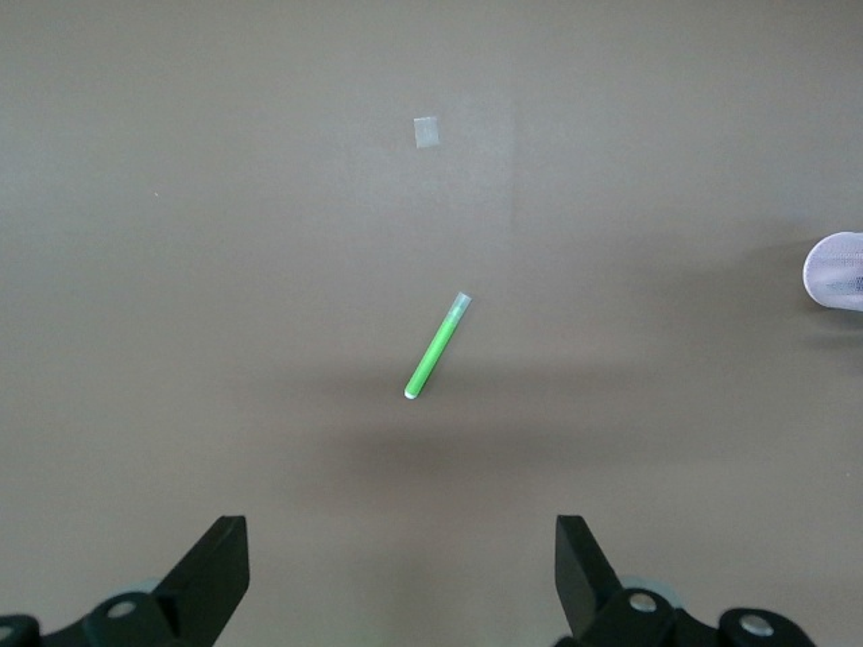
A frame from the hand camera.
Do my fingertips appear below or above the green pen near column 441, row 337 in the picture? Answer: The fingertips appear below the green pen near column 441, row 337 in the picture.
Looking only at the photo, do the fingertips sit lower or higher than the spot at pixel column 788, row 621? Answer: The fingertips are higher in the photo.
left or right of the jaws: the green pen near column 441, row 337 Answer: My answer: right.
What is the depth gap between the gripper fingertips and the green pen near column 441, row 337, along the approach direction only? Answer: 419mm in the pointing direction.
